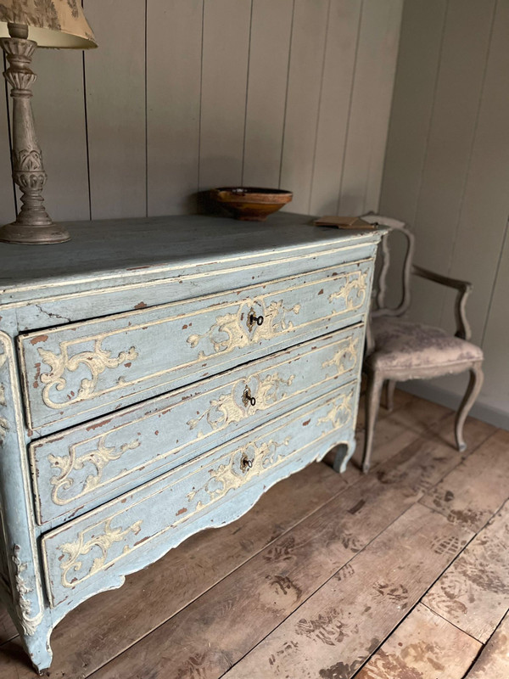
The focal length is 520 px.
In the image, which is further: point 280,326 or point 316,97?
point 316,97

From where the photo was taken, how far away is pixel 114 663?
131cm

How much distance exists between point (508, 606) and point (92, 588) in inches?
47.1

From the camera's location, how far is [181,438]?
1.35m

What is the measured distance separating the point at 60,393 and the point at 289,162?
1552 millimetres

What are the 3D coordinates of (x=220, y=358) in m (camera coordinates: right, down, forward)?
(-0.09, 0.05, 1.37)

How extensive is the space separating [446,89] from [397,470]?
1.78 metres

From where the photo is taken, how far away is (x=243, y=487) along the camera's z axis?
63.6 inches

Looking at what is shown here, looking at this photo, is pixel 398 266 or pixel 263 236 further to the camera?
pixel 398 266

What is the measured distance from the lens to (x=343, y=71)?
2.31 m

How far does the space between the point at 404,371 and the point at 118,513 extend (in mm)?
1281

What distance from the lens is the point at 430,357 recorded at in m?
2.12

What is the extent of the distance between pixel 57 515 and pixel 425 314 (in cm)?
214

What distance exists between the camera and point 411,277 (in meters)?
2.75

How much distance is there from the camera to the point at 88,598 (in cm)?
142

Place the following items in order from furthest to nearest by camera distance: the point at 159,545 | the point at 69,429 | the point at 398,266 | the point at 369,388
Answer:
the point at 398,266
the point at 369,388
the point at 159,545
the point at 69,429

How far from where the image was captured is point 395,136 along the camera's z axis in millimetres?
2678

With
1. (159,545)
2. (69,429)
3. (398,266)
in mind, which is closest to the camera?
(69,429)

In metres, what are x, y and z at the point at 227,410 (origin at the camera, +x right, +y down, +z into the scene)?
(-0.07, 0.20, 1.45)

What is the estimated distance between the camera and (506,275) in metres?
2.43

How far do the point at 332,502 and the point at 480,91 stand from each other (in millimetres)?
1928

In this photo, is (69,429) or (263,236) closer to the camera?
(69,429)

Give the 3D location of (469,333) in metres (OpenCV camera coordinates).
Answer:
(0.94, -0.03, 2.29)
